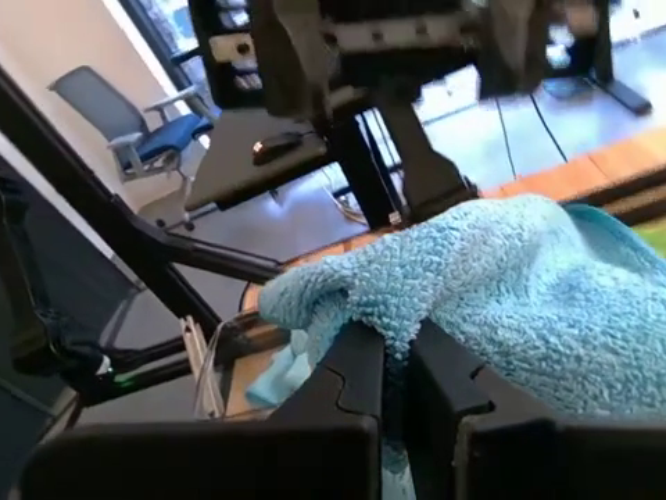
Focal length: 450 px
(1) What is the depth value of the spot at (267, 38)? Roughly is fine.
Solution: about 18 cm
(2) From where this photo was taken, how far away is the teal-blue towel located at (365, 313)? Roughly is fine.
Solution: about 9 cm
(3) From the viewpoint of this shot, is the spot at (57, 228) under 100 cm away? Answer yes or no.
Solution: no
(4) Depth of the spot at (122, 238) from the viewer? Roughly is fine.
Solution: about 55 cm
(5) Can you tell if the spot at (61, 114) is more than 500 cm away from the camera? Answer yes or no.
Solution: no
